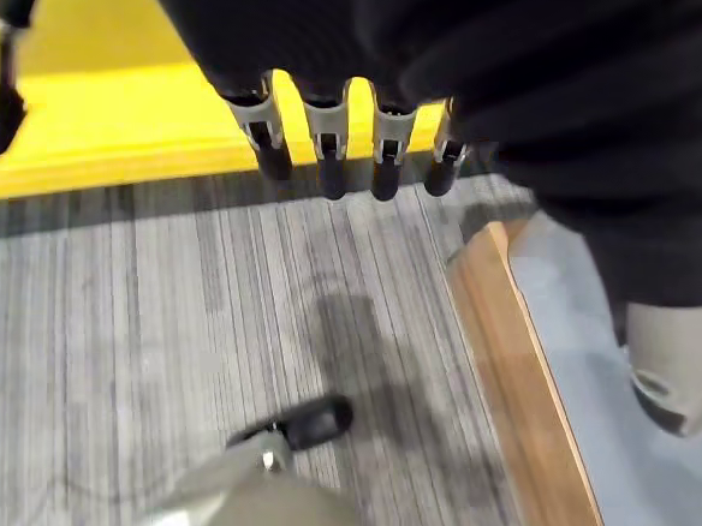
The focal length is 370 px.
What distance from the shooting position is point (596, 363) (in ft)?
1.279

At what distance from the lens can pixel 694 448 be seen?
0.307 metres

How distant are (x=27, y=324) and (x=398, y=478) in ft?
2.040

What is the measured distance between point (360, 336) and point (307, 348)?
3.48 inches

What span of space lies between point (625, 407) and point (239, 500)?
0.378 meters

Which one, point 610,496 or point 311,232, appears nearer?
point 610,496

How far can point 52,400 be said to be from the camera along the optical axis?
1.865 ft

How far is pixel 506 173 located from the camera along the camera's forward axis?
0.077 metres

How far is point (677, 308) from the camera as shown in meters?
0.076

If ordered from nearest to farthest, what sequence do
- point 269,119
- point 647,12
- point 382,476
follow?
point 647,12, point 269,119, point 382,476

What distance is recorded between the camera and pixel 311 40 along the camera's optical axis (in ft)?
0.248

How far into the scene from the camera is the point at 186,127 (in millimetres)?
459

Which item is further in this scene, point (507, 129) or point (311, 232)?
point (311, 232)

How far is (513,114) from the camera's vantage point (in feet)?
0.202

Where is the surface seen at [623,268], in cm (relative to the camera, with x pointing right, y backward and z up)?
(5.6, -7.6, -0.1)

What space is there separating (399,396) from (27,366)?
0.573 metres

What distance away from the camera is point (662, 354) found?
96 millimetres

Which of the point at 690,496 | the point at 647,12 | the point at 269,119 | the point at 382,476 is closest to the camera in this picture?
the point at 647,12

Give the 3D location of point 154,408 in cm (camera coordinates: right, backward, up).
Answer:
(-29.6, -57.0, -22.1)

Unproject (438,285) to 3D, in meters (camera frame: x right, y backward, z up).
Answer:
(0.153, -0.651, -0.040)

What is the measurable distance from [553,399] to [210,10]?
1.689ft

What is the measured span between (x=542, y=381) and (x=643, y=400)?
38.5 cm

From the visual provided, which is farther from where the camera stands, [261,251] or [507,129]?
[261,251]
